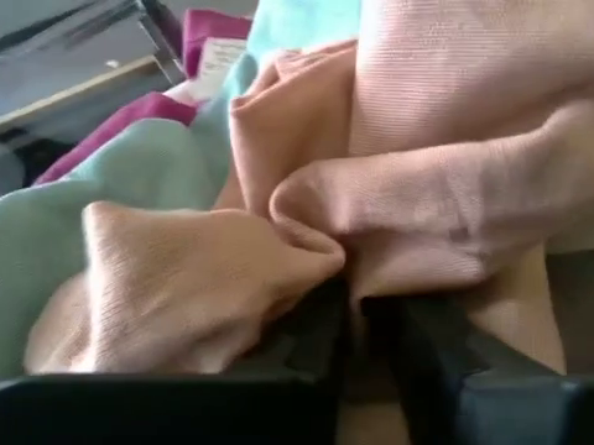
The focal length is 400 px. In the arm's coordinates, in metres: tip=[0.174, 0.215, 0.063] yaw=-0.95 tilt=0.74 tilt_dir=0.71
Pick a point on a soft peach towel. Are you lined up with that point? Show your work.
Soft peach towel: pixel (453, 186)
Where the gripper would land, going straight down: (369, 295)
Error right in the image ≈ 0.017 m
Error up in the image ≈ 0.013 m
Image right, in the arm's axes = (cos(yaw), sin(yaw)) = (cos(-0.95), sin(-0.95)) = (0.582, -0.813)
Image up, in the arm's axes = (-sin(yaw), cos(yaw)) = (0.813, 0.582)
Move = error right × image right + error up × image up = 0.017 × (0.582, -0.813) + 0.013 × (0.813, 0.582) = (0.020, -0.006) m
Target = tip + move = (0.174, 0.215) + (0.020, -0.006) = (0.194, 0.209) m
Length of the move = √(0.020² + (-0.006)²) = 0.021 m
Lined up (within 0.02 m)? 0.021 ≥ 0.02, so no
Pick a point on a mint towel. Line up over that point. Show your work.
Mint towel: pixel (8, 258)
Where the gripper would land, going straight down: (369, 295)
Error right in the image ≈ -0.089 m
Error up in the image ≈ 0.006 m
Image right, in the arm's axes = (cos(yaw), sin(yaw)) = (cos(-0.95), sin(-0.95)) = (0.582, -0.813)
Image up, in the arm's axes = (-sin(yaw), cos(yaw)) = (0.813, 0.582)
Move = error right × image right + error up × image up = -0.089 × (0.582, -0.813) + 0.006 × (0.813, 0.582) = (-0.047, 0.076) m
Target = tip + move = (0.174, 0.215) + (-0.047, 0.076) = (0.127, 0.291) m
Length of the move = √((-0.047)² + 0.076²) = 0.089 m
Already lined up (within 0.02 m)? 0.089 ≥ 0.02, so no
